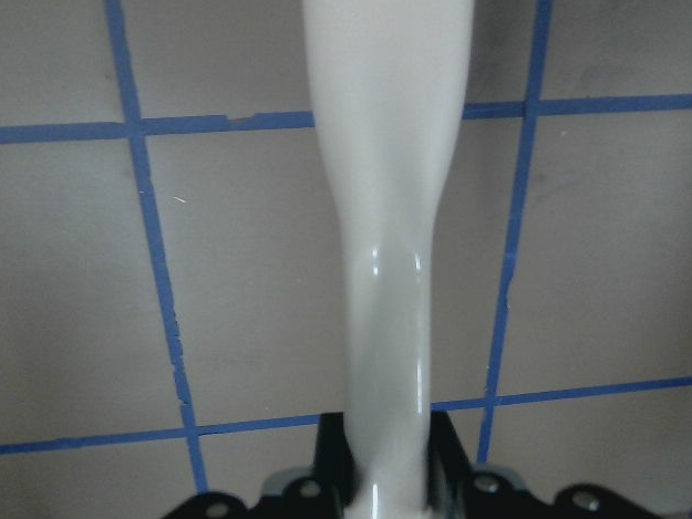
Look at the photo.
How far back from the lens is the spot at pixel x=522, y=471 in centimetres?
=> I'd say 47.3 cm.
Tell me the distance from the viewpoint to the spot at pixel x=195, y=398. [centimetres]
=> That's 39.5 cm.
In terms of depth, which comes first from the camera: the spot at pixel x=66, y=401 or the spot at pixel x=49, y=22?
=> Looks like the spot at pixel x=49, y=22.
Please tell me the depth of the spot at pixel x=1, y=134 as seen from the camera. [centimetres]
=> Estimated at 29.7 cm.
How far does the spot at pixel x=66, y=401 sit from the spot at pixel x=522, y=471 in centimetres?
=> Just about 39.2 cm.
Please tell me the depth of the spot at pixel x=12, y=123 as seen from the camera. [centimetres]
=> Maybe 29.5 cm.
